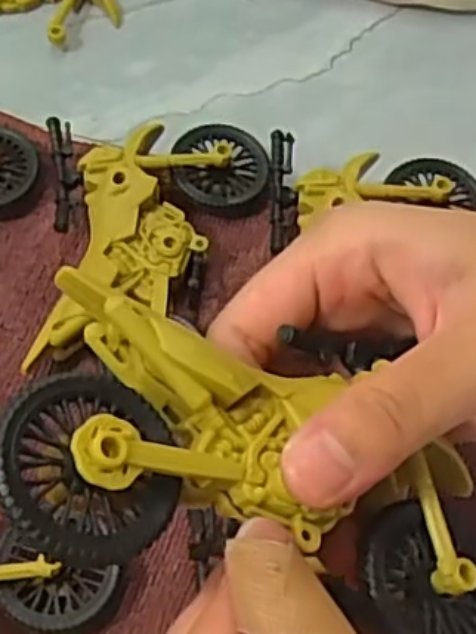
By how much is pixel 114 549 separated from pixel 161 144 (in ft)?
0.692

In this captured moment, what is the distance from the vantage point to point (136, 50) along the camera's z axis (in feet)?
1.225

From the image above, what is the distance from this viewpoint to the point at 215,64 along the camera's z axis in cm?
36.9

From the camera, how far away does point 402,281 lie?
0.655ft

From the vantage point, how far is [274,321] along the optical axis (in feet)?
0.663

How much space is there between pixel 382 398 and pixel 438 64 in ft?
0.803

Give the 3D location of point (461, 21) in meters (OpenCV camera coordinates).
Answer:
(0.101, -0.133, 0.389)

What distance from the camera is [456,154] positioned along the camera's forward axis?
0.357 metres

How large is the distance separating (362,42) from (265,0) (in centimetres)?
4.9

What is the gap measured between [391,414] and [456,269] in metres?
0.042

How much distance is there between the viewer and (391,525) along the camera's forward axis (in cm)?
19.4

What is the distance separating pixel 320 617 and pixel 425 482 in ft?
0.152

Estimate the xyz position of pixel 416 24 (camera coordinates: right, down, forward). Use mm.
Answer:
(80, -131, 386)

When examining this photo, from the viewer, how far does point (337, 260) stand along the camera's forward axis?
0.660 ft

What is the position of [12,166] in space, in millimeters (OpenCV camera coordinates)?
(-84, -56, 317)

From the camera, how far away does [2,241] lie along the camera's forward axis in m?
0.312

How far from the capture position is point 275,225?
305 mm
